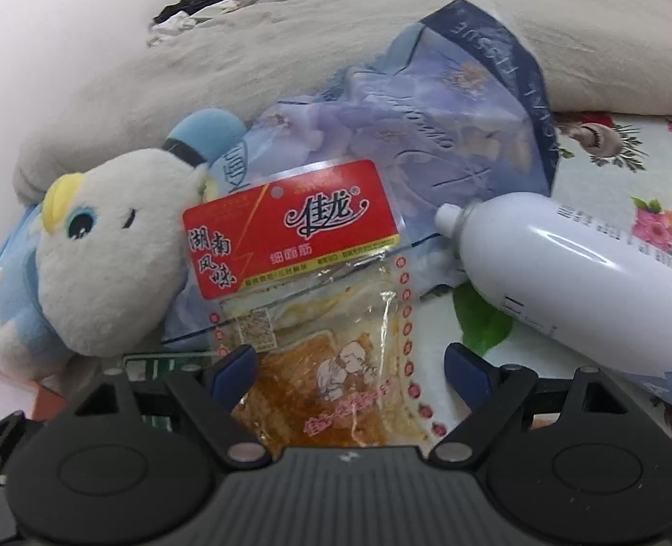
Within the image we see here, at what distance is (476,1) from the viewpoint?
0.156 metres

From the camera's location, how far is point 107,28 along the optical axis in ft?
3.157

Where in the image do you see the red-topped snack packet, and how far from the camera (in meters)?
(308, 267), 0.164 meters

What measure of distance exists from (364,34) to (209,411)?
1.070 ft

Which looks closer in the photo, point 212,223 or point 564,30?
point 212,223

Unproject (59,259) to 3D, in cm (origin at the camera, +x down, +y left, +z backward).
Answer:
(-0.6, 15.7, -15.4)

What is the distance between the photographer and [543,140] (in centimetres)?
15.0

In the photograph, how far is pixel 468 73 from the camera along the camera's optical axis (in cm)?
15.6

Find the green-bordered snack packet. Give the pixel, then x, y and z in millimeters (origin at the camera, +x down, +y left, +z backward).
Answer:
(155, 365), at (57, 110, -190)

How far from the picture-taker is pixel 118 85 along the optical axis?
1.250 ft

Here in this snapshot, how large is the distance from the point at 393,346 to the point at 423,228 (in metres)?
0.071

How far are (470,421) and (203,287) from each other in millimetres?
144

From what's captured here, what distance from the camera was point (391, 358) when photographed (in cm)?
14.4

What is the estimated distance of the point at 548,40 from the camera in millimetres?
217

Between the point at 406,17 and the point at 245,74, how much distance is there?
16.9 cm

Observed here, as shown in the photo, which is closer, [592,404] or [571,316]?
[592,404]

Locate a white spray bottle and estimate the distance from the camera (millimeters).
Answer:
(584, 276), 120 millimeters

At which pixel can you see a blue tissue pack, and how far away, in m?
(446,129), 0.157 m

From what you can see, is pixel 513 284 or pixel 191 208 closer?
pixel 513 284

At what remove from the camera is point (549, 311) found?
0.136 metres

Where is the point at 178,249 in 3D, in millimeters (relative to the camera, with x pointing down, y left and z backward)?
(-12, 84, -174)
